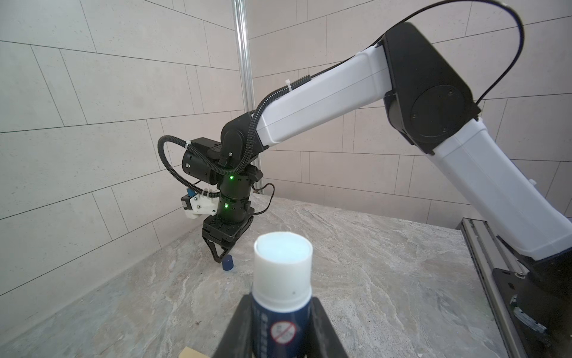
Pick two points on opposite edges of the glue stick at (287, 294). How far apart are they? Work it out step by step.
Real size ≈ 2.3 cm
Edges: (252, 294), (311, 295)
Size in the image = √((311 − 252)² + (295 − 294)²) = 59 px
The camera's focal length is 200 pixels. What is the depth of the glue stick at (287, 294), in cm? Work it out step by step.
Distance from the camera = focal length × real size ÷ size in the image = 200 × 2.3 ÷ 59 = 7.8 cm
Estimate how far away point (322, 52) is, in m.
0.632
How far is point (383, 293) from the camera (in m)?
0.383
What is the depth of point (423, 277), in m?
0.407
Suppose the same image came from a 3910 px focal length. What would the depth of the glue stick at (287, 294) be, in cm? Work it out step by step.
Distance from the camera = focal length × real size ÷ size in the image = 3910 × 2.3 ÷ 59 = 152.4 cm
